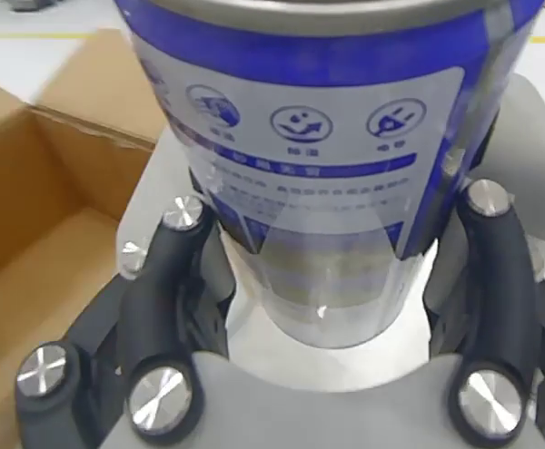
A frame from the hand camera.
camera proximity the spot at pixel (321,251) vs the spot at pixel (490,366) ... The spot at pixel (490,366)
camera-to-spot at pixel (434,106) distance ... 54 mm
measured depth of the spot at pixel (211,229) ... 97 mm
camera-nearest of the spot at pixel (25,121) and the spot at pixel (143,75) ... The spot at pixel (143,75)
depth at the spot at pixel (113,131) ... 420 mm
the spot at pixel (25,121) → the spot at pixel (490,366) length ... 563 mm
